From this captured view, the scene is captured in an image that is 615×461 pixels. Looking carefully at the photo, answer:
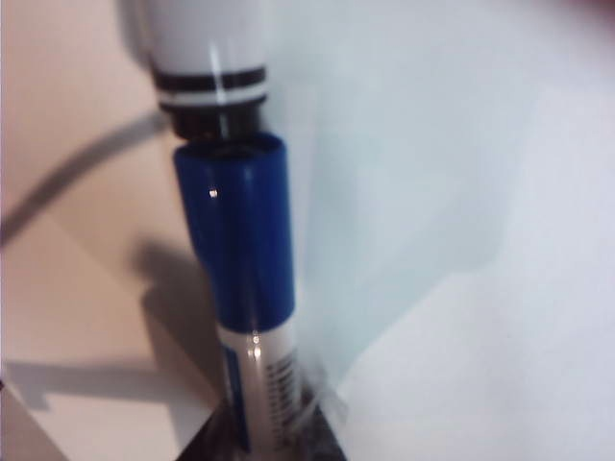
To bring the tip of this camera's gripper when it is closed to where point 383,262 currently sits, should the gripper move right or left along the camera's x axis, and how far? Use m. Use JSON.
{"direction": "right", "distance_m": 0.023}

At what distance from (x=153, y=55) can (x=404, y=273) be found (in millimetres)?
59

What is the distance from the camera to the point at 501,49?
2.55 inches

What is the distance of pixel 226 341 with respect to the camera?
0.080 m

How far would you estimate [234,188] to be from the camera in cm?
6.6

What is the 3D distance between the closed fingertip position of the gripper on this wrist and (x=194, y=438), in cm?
1.9

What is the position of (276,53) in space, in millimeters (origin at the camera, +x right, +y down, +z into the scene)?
(-6, -27, 68)

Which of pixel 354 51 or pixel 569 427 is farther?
pixel 569 427

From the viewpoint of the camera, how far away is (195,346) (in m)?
0.103

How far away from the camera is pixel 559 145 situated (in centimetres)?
7.1

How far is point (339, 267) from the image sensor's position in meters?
0.088

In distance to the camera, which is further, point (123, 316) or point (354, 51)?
point (123, 316)

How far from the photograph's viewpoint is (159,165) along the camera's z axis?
0.078 metres

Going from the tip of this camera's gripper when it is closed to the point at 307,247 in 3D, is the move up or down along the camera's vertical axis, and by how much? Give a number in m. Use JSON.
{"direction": "up", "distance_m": 0.034}

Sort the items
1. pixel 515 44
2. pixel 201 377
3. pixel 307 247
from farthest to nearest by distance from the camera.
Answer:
pixel 201 377 > pixel 307 247 > pixel 515 44

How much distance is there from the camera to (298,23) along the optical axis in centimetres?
6.6

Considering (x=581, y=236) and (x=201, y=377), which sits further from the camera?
(x=201, y=377)

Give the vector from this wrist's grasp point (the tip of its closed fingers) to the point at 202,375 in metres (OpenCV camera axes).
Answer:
(-0.018, -0.001, 0.012)

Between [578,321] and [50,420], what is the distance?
13.7 cm

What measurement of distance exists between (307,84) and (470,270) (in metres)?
0.046

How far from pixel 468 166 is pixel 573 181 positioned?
0.017 meters

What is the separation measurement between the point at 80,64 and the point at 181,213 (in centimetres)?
3.0

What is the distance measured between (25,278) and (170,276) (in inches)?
1.31

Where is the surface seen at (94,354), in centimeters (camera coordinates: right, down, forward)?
(-5.4, 3.1, 10.8)

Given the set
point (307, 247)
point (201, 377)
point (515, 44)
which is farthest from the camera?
point (201, 377)

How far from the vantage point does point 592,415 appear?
0.326 ft

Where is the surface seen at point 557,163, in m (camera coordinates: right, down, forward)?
(0.040, -0.011, 0.072)
